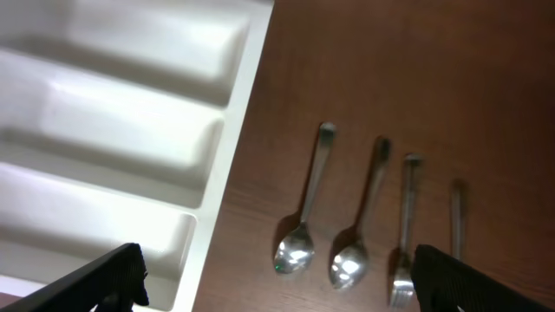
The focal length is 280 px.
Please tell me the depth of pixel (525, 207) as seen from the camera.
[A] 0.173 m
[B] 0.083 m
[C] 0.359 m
C
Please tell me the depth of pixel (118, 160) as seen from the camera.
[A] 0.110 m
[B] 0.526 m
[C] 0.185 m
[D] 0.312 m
D
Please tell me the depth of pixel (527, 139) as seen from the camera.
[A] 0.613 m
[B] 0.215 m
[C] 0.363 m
C
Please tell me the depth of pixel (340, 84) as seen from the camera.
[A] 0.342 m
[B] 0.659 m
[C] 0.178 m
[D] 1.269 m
A
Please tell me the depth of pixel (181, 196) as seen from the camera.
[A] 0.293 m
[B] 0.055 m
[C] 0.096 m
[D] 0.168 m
A
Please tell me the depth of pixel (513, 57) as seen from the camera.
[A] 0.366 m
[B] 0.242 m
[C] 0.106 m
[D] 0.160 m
A
